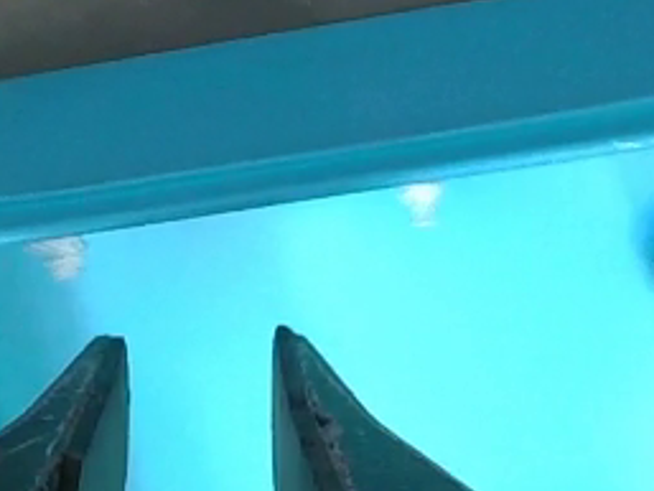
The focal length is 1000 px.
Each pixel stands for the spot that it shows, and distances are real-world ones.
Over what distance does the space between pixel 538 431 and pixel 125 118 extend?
0.109 metres

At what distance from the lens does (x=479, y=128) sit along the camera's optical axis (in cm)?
12.1

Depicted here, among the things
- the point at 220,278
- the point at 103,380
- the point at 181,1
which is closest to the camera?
the point at 103,380

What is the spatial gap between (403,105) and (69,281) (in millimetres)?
85

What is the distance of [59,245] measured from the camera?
18.3 cm

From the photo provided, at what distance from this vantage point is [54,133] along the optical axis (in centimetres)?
14.2

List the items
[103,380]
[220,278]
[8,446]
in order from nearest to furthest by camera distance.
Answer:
[8,446] → [103,380] → [220,278]

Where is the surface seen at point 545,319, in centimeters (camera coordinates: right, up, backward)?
(4.1, -1.4, -19.2)

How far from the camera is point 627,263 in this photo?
0.187 m

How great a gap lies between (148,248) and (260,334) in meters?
0.028

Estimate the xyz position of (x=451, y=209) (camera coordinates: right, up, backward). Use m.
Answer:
(0.022, 0.006, -0.182)

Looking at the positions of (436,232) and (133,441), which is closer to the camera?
(436,232)

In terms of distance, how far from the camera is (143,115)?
0.468 feet

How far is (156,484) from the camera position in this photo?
21.0cm

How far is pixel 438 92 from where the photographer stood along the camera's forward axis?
133mm

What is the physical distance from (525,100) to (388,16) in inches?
1.86

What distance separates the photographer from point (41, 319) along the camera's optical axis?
0.625ft

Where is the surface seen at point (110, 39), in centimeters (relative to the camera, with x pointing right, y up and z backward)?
(-3.7, 3.5, -16.7)

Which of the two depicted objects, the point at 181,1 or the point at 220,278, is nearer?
the point at 181,1

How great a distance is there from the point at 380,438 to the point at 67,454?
0.105 feet

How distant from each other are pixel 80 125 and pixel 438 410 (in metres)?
0.097

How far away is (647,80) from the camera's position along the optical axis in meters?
0.126

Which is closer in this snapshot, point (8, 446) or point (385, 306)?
point (8, 446)
